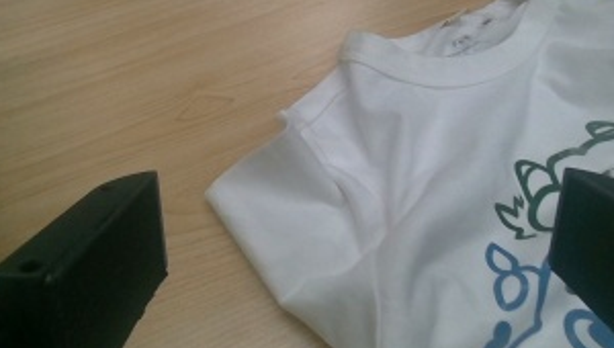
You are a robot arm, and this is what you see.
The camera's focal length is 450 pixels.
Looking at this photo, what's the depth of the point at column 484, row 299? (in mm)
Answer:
180 millimetres.
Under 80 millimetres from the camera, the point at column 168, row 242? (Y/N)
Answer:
N.
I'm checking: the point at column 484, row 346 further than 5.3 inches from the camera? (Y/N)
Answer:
Y.
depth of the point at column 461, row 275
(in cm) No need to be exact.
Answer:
19 centimetres.
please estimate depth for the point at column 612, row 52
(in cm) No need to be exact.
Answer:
24 centimetres.
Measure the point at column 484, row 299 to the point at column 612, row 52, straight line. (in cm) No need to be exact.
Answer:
16 centimetres.
